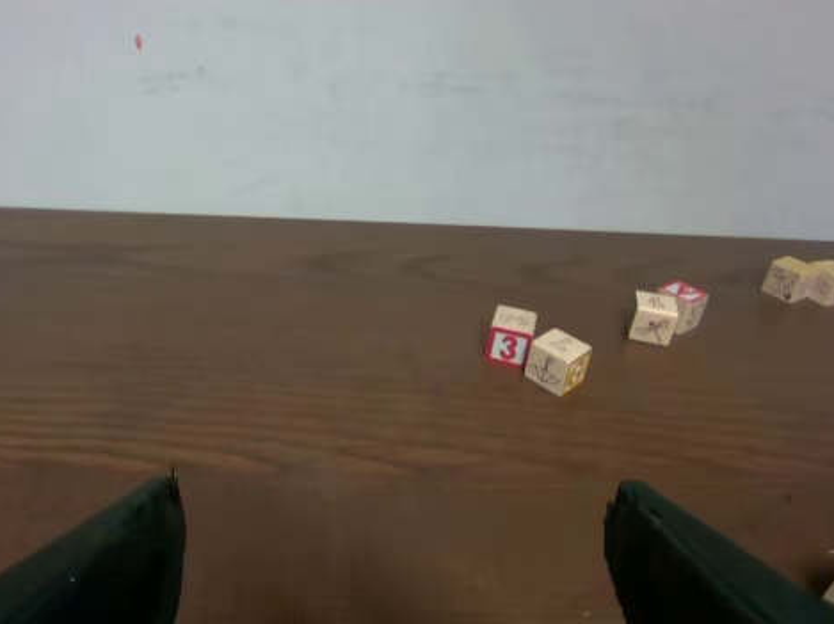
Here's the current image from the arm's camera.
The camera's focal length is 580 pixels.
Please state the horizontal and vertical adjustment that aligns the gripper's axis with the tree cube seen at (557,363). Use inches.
4.2 in to the right, 5.1 in down
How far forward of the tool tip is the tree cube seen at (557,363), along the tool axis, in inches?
10.0 in
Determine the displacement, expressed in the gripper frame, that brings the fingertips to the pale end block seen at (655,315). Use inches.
7.6 in to the right, 4.9 in down, 12.4 in forward
